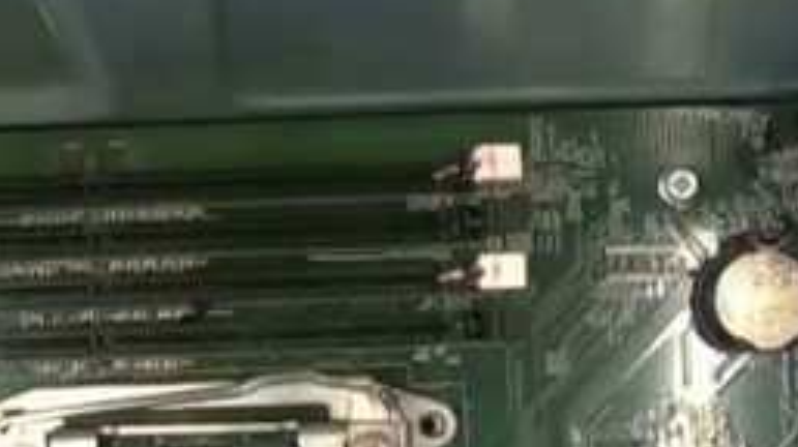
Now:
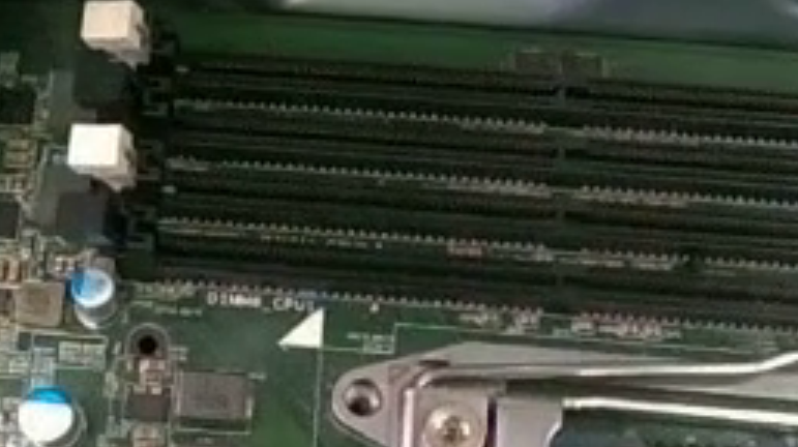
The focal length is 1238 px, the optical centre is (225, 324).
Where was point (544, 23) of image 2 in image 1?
[80, 120]
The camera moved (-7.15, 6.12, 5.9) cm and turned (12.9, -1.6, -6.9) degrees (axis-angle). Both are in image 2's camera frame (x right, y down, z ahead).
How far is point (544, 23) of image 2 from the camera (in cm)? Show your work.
In image 1: (80, 120)
Lens distortion: small
Corrected for the turn = (80, 120) rotated by (-12.9, 1.6, 6.9) degrees = (125, 387)
Shift in x = 125 - 544 = -419 px
Pixels from centre = 125 - 225 = -100 px
Depth = (focal length * move right - pixels from centre * move ahead) / shift = (1238 * (-7.15) - (-100) * 5.9) / (-419) = (-8851.7 - (-590)) / (-419) = -8261.7 / (-419) = 19.7 cm
